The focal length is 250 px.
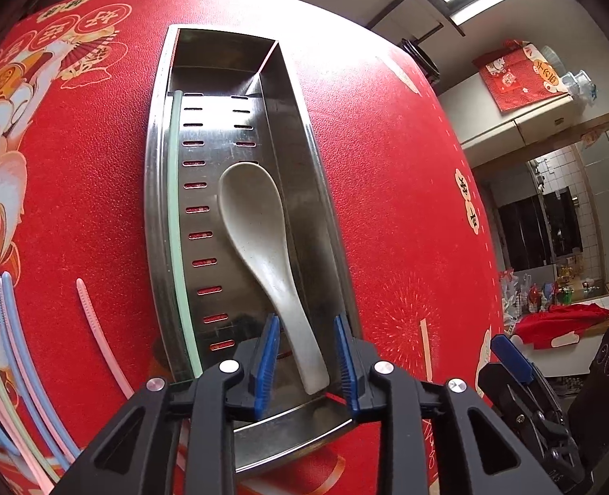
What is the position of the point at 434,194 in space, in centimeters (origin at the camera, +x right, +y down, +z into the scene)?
(16.4, -6.9, 28.1)

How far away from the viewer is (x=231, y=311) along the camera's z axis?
0.439ft

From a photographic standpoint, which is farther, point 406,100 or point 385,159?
point 406,100

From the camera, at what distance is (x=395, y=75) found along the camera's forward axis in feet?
1.090

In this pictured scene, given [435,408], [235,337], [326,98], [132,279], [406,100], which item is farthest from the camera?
[406,100]

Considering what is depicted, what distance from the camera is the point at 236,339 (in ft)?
0.431

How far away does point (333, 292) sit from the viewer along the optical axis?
133 millimetres

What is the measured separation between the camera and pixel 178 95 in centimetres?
13.8

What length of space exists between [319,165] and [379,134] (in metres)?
0.158

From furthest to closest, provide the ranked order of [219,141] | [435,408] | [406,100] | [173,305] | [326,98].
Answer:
[406,100] → [326,98] → [219,141] → [173,305] → [435,408]

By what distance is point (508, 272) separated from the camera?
204.0cm

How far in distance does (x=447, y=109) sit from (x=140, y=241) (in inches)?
74.27

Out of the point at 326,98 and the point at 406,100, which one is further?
the point at 406,100

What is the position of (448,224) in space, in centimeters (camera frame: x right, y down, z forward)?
(18.8, -3.1, 28.5)

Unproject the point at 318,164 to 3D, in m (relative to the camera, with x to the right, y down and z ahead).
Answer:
(0.008, -0.047, 0.136)

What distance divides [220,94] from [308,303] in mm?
170

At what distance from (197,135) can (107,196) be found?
0.072 meters

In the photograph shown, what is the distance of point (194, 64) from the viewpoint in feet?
0.488

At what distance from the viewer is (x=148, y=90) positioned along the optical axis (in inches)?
5.16

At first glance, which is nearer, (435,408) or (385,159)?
(435,408)

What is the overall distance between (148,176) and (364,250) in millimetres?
160

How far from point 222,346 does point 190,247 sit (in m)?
0.059

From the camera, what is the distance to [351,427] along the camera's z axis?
0.362ft
